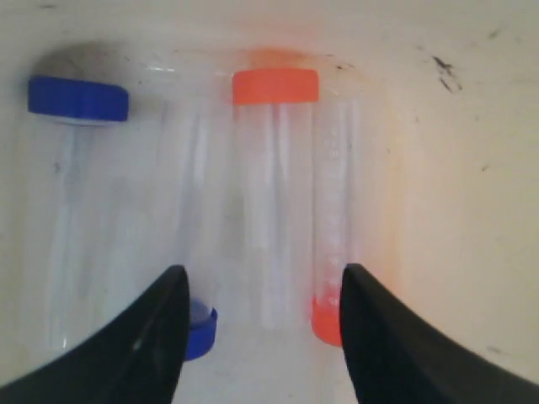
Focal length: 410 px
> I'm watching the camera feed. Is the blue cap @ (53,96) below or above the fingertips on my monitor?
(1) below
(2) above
(2) above
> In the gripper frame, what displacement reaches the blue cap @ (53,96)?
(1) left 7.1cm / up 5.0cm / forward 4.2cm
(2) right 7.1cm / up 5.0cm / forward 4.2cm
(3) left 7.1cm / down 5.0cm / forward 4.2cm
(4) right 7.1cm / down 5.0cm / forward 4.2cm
(1) left 7.1cm / up 5.0cm / forward 4.2cm
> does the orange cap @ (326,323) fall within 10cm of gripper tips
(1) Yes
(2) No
(1) Yes
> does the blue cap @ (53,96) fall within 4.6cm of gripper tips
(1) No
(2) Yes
(1) No
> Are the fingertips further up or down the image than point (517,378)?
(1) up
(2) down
(1) up
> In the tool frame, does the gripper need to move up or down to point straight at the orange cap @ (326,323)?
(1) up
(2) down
(2) down
